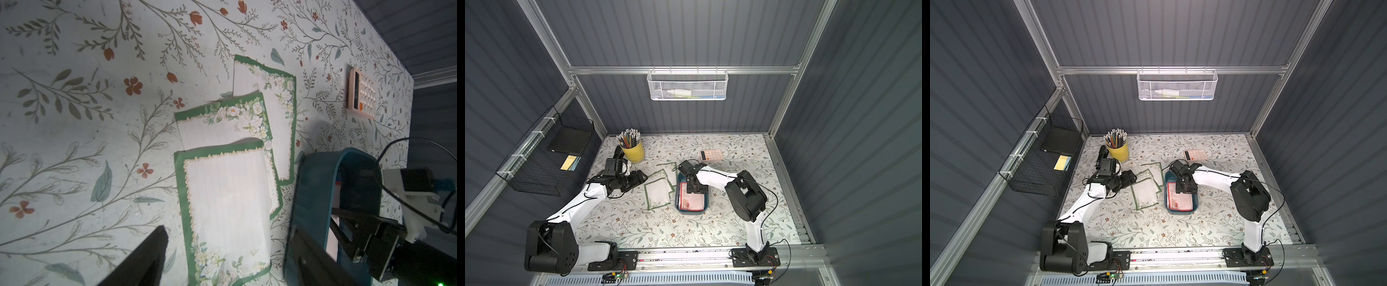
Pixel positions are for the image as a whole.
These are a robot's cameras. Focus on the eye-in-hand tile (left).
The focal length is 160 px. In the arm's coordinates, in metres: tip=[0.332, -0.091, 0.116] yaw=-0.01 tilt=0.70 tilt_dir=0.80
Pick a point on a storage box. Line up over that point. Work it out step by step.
Storage box: pixel (311, 198)
Spot straight below the gripper: (184, 192)
Error right in the picture: about 0.177 m
Error up in the picture: about -0.024 m
Picture right, in the arm's axes = (cos(yaw), sin(yaw)) = (cos(-0.01), sin(-0.01)) = (1.000, -0.010)
Picture up, in the arm's axes = (-sin(yaw), cos(yaw)) = (0.010, 1.000)
Move = error right * picture right + error up * picture up = 0.177 * (1.000, -0.010) + (-0.024) * (0.010, 1.000) = (0.177, -0.026) m
New position = tip + move = (0.332, -0.091) + (0.177, -0.026) = (0.509, -0.117) m
Length of the move = sqrt(0.177^2 + (-0.026)^2) = 0.179 m
Lined up already (within 0.02 m)? 0.179 >= 0.02, so no
